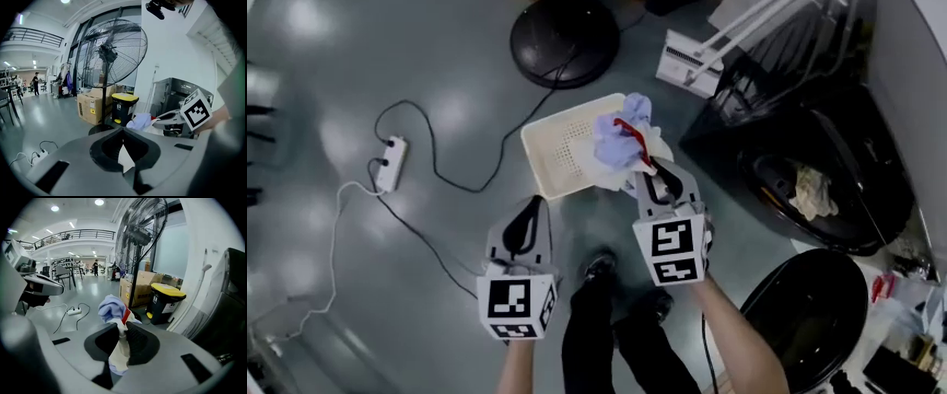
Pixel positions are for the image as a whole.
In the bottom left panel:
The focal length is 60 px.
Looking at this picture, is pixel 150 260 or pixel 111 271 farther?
pixel 111 271

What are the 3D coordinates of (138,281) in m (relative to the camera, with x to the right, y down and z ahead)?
(0.296, -0.251, 1.117)

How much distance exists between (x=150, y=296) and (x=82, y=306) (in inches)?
47.69

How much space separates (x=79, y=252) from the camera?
13.069 ft

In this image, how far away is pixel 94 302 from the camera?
1100 millimetres

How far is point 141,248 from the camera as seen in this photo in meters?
0.446

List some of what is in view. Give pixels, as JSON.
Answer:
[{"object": "railed balcony", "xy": [72, 234]}]

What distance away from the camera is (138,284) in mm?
867

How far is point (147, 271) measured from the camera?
1.243 metres

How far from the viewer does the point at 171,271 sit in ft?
3.273

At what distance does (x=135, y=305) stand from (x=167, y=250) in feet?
4.727

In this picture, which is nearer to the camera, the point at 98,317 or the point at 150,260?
the point at 98,317

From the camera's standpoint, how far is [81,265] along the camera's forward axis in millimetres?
4429

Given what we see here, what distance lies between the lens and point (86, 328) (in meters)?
0.591

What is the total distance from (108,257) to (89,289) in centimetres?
397.4

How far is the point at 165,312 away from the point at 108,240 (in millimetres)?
5579

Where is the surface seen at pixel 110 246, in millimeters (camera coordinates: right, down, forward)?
(-1078, -3917, 3928)

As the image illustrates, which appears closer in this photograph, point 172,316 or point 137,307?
point 172,316
